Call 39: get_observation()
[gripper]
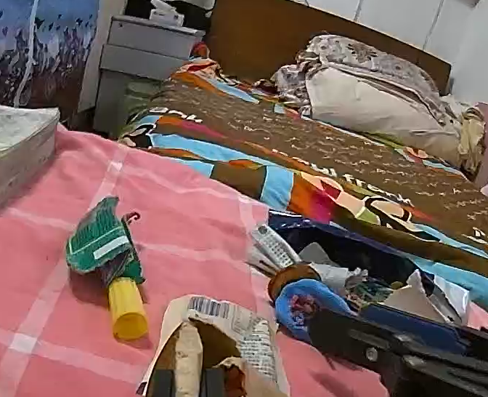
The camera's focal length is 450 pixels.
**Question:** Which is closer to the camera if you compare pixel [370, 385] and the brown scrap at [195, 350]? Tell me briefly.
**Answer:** The brown scrap at [195, 350], I think.

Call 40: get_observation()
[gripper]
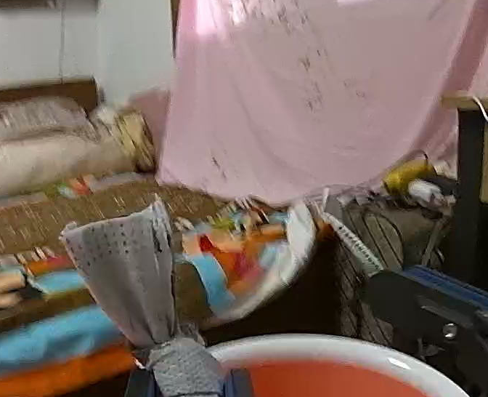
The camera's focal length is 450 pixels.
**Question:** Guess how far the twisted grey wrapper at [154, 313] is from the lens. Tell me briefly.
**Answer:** 0.11 m, roughly.

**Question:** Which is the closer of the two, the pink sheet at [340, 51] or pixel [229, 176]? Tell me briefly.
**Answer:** Should be the pink sheet at [340, 51].

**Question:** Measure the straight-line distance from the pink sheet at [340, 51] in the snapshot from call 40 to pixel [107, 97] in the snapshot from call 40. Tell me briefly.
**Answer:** Somewhere around 1.71 m.

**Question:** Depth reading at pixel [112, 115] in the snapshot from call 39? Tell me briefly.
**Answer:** 2.11 m.

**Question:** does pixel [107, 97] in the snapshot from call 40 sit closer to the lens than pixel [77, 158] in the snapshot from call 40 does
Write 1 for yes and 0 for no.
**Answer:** 0

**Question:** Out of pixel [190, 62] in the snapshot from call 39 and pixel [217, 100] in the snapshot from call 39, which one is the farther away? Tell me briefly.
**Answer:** pixel [190, 62] in the snapshot from call 39

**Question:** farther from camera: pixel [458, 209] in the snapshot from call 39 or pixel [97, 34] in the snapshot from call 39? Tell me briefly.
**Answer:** Pixel [97, 34] in the snapshot from call 39.

